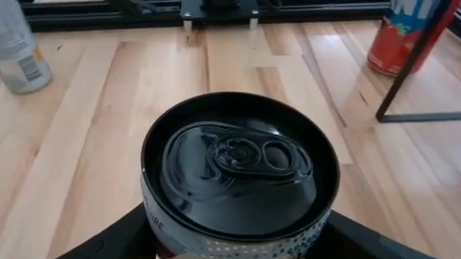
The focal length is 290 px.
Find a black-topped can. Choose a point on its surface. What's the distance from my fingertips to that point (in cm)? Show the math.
Where the fingertips would meet: pixel (233, 210), depth ≈ 10.9 cm
Black-topped can: pixel (241, 164), depth ≈ 7.9 cm
Ahead = object depth − fingertip depth = 7.9 − 10.9 = -3.0 cm
Right of the fingertips ≈ -0.1 cm
Down from the fingertips ≈ -1.8 cm
Total distance = √(ahead² + right² + down²) = √((-3.0)² + (-0.1)² + (-1.8)²) = 3.5 cm
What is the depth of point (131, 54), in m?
0.424
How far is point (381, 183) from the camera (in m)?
0.266
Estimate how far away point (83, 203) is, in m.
0.257
